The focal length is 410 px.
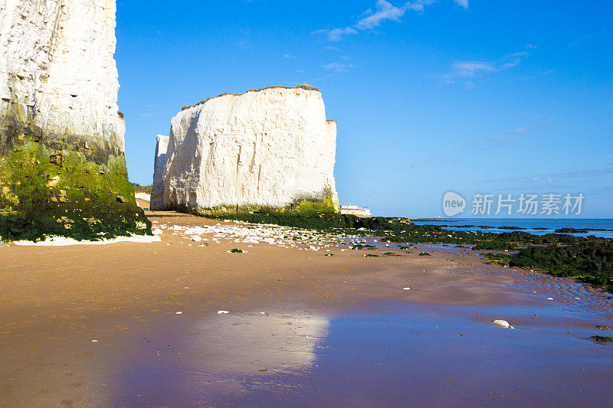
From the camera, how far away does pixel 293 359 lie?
10.3 ft

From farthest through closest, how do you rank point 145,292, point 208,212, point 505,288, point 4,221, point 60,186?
point 208,212, point 60,186, point 4,221, point 505,288, point 145,292

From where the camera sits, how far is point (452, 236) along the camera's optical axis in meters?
20.2

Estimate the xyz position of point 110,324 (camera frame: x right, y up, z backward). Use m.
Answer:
(-1.85, -1.14, -3.92)

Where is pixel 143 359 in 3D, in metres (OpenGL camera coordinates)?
(-1.19, -1.14, -3.03)

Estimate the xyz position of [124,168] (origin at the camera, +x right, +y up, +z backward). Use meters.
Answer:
(-5.57, 1.08, -12.67)

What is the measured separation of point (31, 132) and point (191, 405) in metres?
10.7

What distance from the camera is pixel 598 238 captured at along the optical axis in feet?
73.0

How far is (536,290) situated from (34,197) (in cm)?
1082

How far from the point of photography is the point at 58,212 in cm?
1002

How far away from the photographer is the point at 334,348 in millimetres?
3430

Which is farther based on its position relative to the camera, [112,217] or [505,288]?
[112,217]

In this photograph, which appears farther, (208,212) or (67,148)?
(208,212)

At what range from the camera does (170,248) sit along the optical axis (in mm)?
9656

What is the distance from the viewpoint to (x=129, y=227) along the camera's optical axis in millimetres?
11328

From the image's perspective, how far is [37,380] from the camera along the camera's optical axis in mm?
2557

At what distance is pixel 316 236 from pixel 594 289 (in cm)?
1115

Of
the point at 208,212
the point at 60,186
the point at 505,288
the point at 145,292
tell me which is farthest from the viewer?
the point at 208,212

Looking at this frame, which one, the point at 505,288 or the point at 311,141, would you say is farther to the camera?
the point at 311,141

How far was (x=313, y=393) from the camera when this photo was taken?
2527 mm

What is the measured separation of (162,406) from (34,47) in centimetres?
1172

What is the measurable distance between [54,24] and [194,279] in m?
9.49

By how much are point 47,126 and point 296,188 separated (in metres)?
17.0
